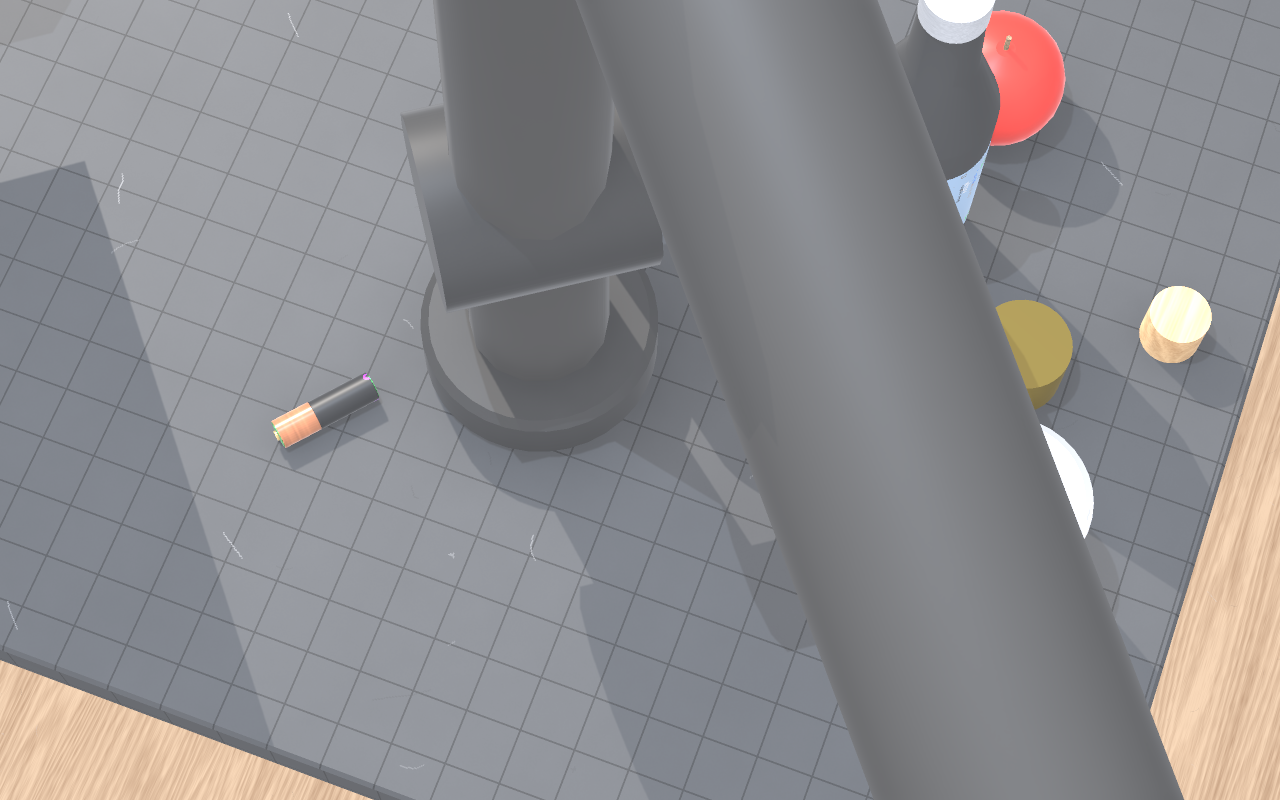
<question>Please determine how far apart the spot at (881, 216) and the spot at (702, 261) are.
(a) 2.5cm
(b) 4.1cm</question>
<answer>b</answer>
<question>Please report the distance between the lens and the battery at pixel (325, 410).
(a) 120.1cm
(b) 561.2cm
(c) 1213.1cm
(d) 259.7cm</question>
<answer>a</answer>
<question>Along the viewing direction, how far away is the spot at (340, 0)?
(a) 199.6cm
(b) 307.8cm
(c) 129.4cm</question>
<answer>c</answer>
